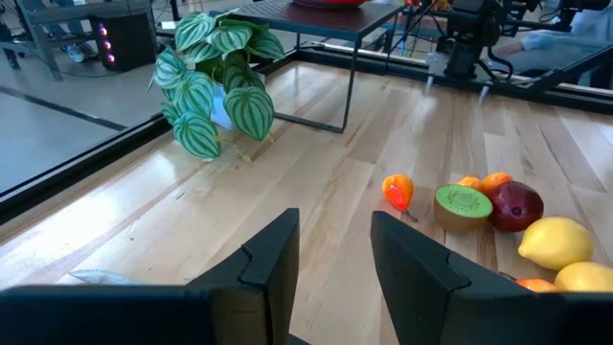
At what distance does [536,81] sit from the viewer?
0.614 meters

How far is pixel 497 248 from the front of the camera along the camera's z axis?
282 millimetres

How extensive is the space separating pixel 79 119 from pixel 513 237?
8.988 ft

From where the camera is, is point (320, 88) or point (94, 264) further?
point (320, 88)

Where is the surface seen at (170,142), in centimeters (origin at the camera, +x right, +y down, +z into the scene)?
(-17.9, -4.3, 40.0)

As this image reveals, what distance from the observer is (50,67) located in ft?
9.206

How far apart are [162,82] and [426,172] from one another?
1.132 ft

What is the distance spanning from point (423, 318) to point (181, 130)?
332 millimetres

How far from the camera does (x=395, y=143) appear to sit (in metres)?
0.437

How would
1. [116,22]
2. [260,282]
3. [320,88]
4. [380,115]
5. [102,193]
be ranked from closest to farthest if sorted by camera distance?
[260,282]
[102,193]
[380,115]
[320,88]
[116,22]

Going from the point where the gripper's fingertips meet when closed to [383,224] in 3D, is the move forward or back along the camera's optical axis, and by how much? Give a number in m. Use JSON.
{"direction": "back", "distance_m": 0.017}

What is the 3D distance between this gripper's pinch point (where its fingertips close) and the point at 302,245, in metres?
0.169

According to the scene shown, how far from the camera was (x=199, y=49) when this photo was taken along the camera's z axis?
0.364 metres

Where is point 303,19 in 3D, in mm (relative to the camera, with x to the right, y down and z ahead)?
(-8, -211, 419)

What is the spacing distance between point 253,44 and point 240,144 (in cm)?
12.3

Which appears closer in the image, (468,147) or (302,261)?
(302,261)

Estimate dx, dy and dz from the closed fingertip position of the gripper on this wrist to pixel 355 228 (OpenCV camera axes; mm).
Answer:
(34, 31, 185)

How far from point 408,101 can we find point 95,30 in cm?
346.3

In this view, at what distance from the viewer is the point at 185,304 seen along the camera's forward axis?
34 mm

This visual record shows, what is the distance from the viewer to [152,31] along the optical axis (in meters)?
3.293

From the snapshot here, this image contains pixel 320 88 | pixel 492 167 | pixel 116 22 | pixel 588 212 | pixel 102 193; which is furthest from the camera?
pixel 116 22

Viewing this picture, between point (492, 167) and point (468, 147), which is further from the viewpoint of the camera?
point (468, 147)

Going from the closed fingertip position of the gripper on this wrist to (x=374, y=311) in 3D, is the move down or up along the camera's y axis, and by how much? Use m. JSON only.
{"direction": "down", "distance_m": 0.080}

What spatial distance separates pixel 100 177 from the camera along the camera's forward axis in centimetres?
33.1

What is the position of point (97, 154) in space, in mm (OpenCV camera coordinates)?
(-238, -23, 345)

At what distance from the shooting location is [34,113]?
2.280 metres

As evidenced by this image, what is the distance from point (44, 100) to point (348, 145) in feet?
10.011
